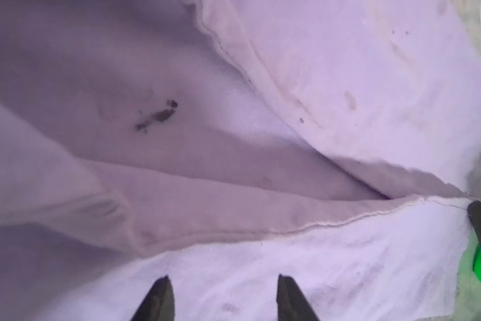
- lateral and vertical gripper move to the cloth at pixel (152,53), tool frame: 0.9 in to the left, 2.5 in up.
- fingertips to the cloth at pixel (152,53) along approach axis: 1.4 in.
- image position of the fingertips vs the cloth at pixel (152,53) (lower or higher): Lower.
